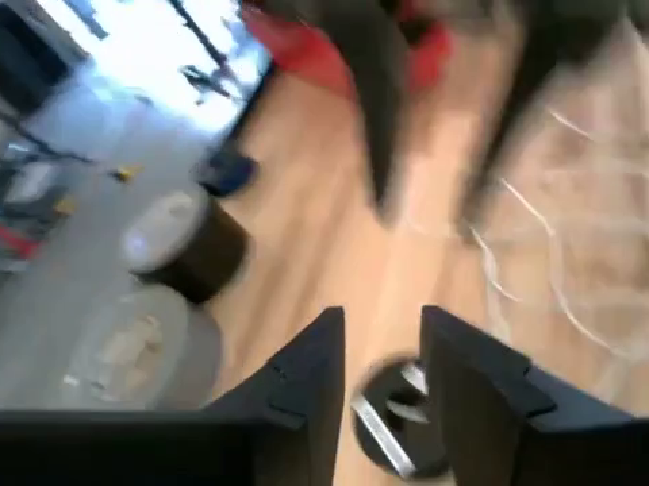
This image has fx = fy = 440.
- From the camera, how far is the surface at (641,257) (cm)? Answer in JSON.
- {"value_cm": 27.6}
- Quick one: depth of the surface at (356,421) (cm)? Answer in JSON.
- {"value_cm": 27.3}
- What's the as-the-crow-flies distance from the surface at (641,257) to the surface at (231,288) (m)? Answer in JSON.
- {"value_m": 0.344}
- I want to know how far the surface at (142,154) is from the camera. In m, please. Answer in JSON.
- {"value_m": 2.803}
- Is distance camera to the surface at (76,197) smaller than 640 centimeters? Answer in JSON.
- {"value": true}
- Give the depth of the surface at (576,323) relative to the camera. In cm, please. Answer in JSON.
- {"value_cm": 27.3}
